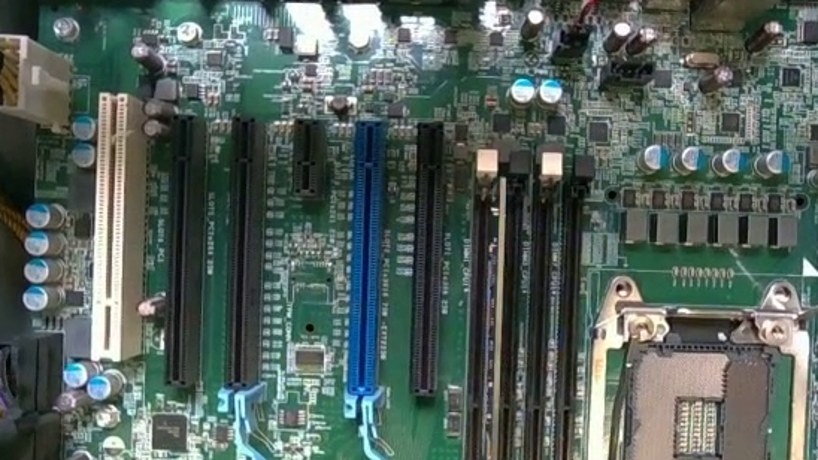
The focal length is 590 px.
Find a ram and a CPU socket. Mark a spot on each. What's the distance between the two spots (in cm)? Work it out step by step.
Ram: pixel (496, 314), depth ≈ 19.9 cm
CPU socket: pixel (700, 426), depth ≈ 20.3 cm
Gap across the image ≈ 8.2 cm
Depth gap = 20.3 − 19.9 = 0.4 cm
Straight-line distance = √(gap across the image² + depth gap²) = √(8.2² + 0.4²) = 8.2 cm
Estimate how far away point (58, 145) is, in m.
0.199
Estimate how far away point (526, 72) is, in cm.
20.3
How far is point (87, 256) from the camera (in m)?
0.200
